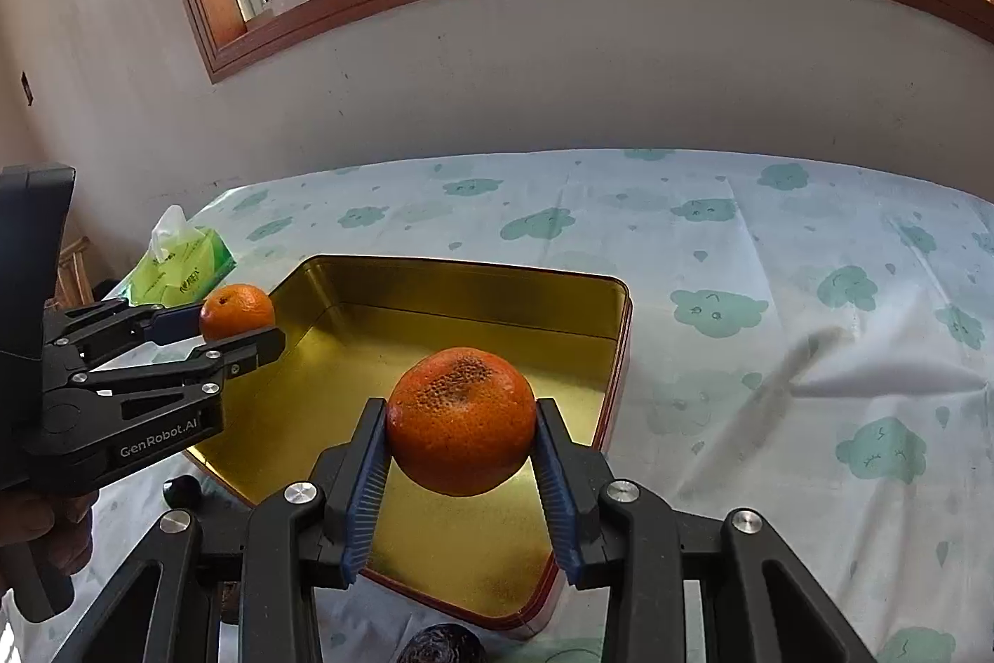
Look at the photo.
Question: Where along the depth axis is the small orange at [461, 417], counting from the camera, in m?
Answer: 0.103m

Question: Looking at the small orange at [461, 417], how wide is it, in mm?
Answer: 38mm

